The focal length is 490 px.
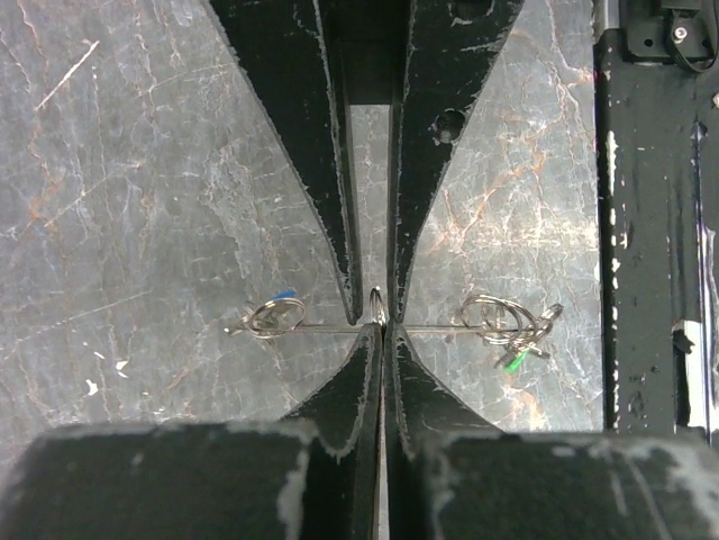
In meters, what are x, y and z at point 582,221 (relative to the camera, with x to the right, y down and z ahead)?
(0.155, -0.034, 0.327)

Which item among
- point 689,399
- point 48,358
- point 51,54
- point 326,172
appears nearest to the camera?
point 326,172

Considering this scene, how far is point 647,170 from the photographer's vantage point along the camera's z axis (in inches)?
12.84

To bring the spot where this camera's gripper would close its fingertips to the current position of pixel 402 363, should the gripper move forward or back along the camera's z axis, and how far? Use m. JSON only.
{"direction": "back", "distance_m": 0.042}

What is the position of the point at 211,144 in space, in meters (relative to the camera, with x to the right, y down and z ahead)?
(-0.106, -0.090, 0.358)

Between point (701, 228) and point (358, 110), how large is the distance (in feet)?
0.83

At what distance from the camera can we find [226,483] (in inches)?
1.22

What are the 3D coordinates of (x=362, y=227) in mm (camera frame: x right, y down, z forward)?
(3, -29, 342)

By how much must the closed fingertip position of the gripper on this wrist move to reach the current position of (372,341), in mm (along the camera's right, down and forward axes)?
(-4, 0, -22)

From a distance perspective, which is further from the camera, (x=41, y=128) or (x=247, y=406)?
(x=41, y=128)

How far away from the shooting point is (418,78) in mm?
105

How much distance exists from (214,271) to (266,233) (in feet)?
0.15

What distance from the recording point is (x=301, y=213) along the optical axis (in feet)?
1.14

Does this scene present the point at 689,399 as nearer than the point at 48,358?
Yes

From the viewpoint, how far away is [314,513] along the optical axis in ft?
0.12

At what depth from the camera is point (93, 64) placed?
0.37 m

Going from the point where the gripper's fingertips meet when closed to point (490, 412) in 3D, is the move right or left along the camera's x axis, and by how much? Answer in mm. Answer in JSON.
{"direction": "right", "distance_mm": 80}

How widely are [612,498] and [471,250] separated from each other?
12.25 inches

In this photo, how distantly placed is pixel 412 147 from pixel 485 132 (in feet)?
0.79

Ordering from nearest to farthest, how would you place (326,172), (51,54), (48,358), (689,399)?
(326,172) → (689,399) → (48,358) → (51,54)

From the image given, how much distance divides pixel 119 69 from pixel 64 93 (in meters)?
0.04

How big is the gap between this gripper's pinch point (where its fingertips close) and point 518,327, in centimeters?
20.2

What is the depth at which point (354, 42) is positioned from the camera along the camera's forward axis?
0.13m

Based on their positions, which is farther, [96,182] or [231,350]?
[96,182]

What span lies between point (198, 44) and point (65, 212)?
0.512ft

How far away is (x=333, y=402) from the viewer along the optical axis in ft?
0.28

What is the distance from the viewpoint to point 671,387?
310 millimetres
